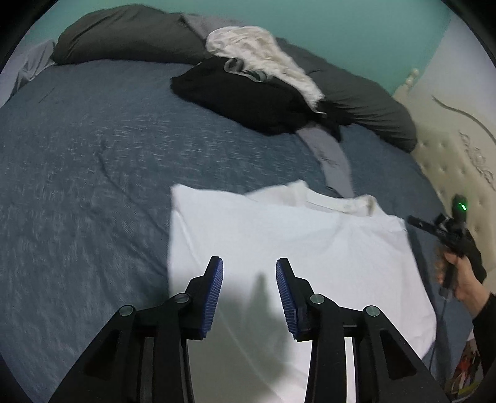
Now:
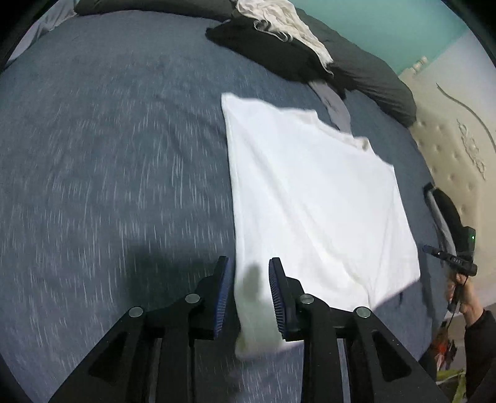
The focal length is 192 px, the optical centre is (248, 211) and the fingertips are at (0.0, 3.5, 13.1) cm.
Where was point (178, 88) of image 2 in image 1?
[114, 185]
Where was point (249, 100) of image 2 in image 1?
[205, 191]
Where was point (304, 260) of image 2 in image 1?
out of view
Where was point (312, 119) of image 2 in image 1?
[297, 196]
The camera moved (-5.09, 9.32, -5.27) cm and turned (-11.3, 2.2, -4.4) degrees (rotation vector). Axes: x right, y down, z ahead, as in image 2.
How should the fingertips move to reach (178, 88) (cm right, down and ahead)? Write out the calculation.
Match in image 1: (114, 185)
Lens distortion: too large to triangulate
Depth ~ 20.0 cm
Right of the camera ~ -9.1 cm
Down from the camera ~ -16.1 cm
Offset = (right, down, depth) - fingertips = (-9.1, -16.1, 20.0) - (0.0, 3.5, 13.1) = (-9.1, -19.6, 6.9) cm
Between the fingers? no
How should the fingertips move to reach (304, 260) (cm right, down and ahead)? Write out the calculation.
Match in image 1: out of view, so can't triangulate
Depth ~ 18.2 cm
Right of the camera ~ 5.7 cm
Down from the camera ~ 5.0 cm
Offset = (right, down, depth) - fingertips = (5.7, 5.0, 18.2) - (0.0, 3.5, 13.1) = (5.7, 1.5, 5.1) cm
Between the fingers? no
